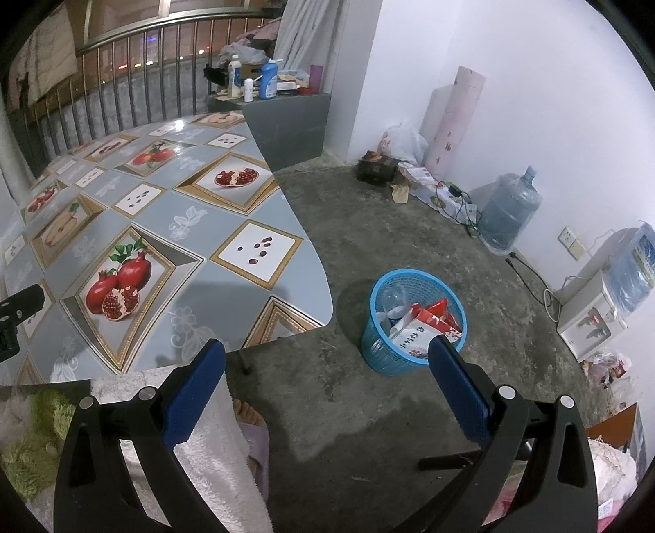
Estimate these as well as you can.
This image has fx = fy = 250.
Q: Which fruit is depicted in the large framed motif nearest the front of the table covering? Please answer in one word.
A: Pomegranate
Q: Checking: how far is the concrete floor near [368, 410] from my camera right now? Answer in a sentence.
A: The picture puts the concrete floor near [368, 410] at a depth of 0.581 metres.
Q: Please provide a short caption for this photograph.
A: Room with patterned table and wastebasket
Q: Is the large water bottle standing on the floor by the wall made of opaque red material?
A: No, it is translucent and bluish.
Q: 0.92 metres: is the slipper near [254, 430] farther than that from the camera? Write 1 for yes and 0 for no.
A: 0
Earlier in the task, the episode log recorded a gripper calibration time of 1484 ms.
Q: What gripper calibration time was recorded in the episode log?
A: The recorded gripper calibration time was 1484 ms.
